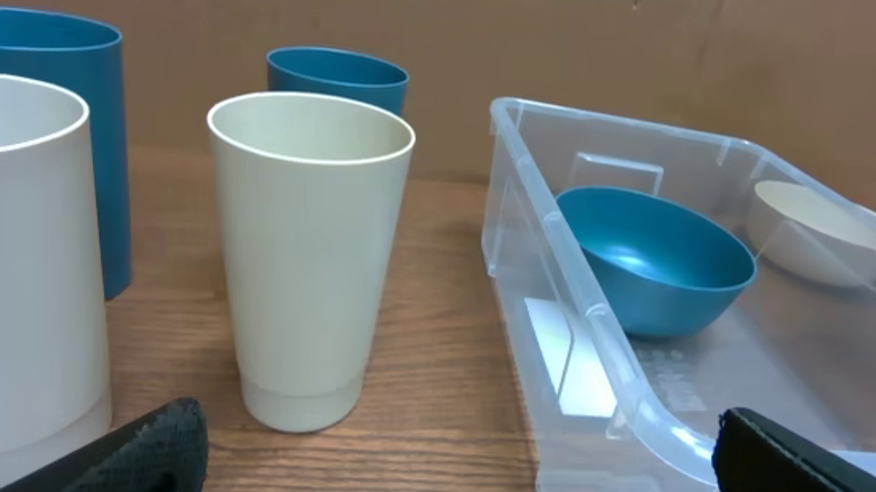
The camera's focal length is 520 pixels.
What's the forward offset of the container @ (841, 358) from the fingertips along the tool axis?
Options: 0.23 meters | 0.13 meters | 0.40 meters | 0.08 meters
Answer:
0.23 meters
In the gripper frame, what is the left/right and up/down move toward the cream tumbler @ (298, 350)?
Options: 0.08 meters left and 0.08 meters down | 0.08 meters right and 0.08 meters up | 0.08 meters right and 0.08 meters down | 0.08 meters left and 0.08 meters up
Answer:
0.08 meters left and 0.08 meters down
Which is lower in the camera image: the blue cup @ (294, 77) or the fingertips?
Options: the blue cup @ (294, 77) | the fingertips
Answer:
the fingertips
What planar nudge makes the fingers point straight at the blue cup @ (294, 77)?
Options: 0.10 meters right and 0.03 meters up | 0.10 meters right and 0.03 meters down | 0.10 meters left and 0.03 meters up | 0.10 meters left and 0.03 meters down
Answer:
0.10 meters left and 0.03 meters up
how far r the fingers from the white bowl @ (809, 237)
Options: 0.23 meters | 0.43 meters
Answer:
0.43 meters
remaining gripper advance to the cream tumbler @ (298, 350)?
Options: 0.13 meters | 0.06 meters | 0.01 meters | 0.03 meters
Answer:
0.13 meters
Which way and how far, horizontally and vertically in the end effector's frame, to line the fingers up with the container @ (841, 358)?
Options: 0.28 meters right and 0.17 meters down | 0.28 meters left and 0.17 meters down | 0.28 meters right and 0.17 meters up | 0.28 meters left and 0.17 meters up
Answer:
0.28 meters right and 0.17 meters down
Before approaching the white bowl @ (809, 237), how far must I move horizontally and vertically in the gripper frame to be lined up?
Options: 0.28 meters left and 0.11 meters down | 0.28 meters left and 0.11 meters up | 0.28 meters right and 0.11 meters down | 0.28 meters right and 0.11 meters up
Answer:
0.28 meters right and 0.11 meters down
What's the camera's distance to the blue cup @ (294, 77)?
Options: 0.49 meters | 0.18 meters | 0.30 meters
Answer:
0.30 meters
